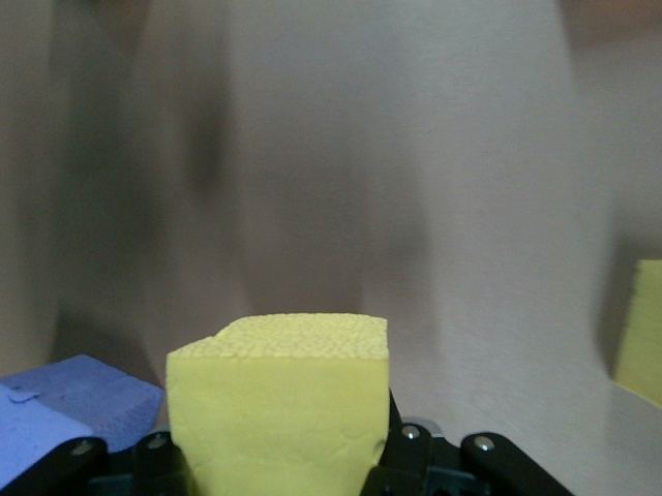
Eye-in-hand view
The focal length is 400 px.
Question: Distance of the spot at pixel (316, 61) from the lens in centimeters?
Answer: 23.3

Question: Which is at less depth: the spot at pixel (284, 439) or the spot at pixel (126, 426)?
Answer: spot at pixel (284, 439)

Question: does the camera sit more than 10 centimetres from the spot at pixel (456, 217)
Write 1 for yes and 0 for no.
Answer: 1

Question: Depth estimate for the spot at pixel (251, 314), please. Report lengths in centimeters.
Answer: 23.3

